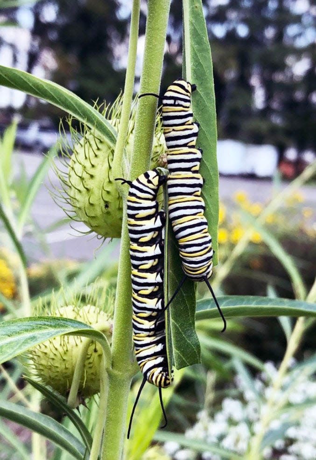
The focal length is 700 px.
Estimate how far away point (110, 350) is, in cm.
15.0
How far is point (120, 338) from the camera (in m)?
0.150
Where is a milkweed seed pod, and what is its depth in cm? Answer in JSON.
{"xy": [98, 175], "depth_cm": 17.7}
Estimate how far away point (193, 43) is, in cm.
14.7
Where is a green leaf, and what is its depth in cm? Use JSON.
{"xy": [179, 305], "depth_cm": 14.4}
